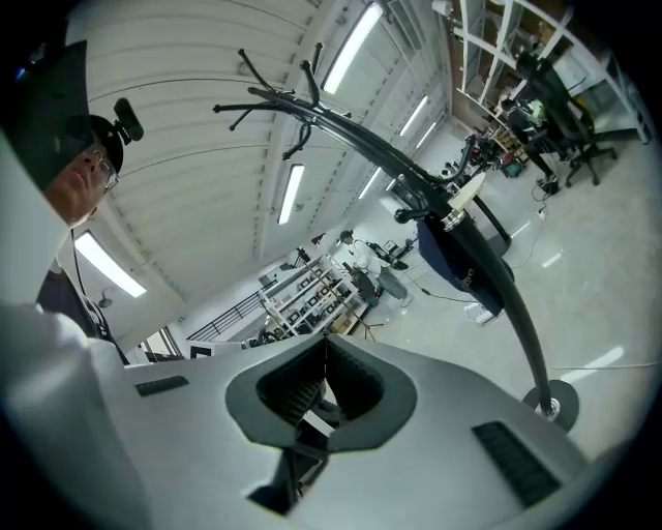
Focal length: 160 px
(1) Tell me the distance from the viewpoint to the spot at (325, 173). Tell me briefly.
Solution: The spot at (325, 173) has a depth from the camera of 321.6 cm.
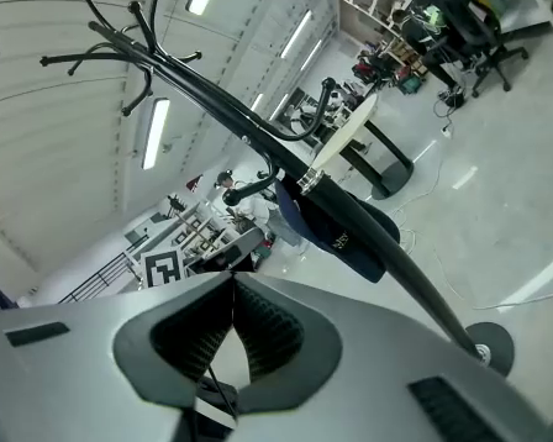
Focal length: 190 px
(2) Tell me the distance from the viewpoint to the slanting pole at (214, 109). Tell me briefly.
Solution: The slanting pole at (214, 109) has a depth from the camera of 26.6 cm.
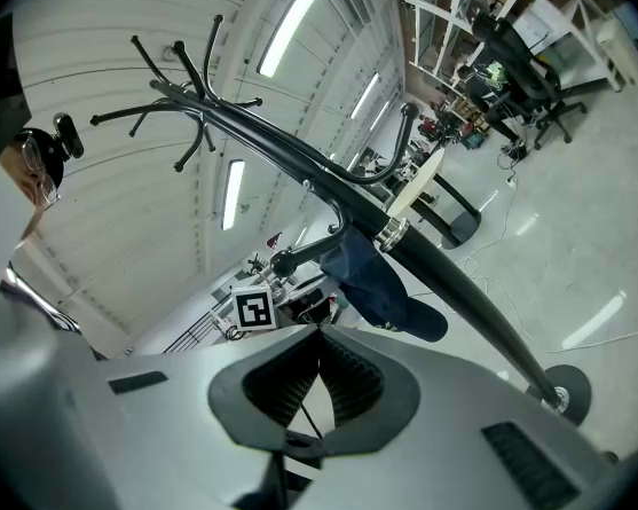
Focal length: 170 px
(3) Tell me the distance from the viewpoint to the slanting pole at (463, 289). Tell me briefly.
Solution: The slanting pole at (463, 289) has a depth from the camera of 19.6 cm.
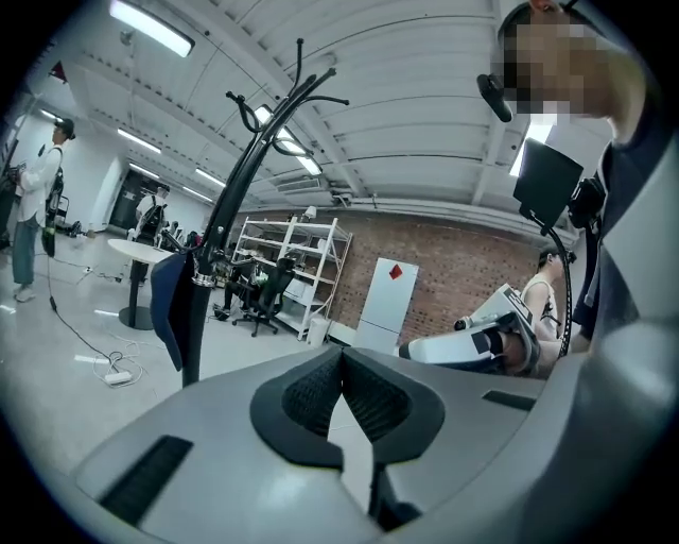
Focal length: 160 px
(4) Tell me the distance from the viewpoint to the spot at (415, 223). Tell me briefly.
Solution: The spot at (415, 223) has a depth from the camera of 254.4 cm.
